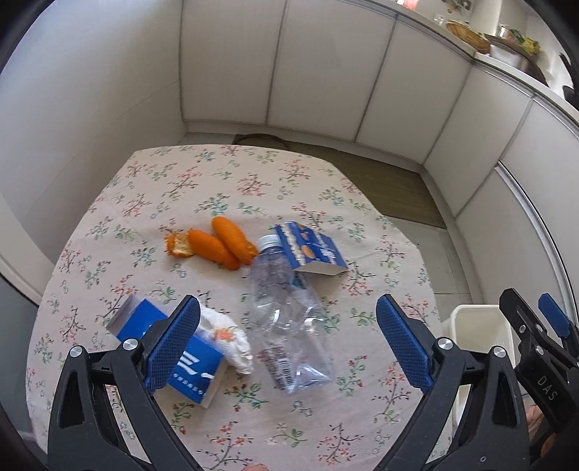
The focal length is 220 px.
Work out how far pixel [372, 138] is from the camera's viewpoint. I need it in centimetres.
90.1 centimetres
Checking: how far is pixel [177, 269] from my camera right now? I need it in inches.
10.1 inches
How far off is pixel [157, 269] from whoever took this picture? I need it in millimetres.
250 millimetres
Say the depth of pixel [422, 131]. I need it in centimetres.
82.1 centimetres
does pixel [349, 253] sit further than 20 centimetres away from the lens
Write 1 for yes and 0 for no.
1
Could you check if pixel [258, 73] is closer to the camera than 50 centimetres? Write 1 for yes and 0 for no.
0
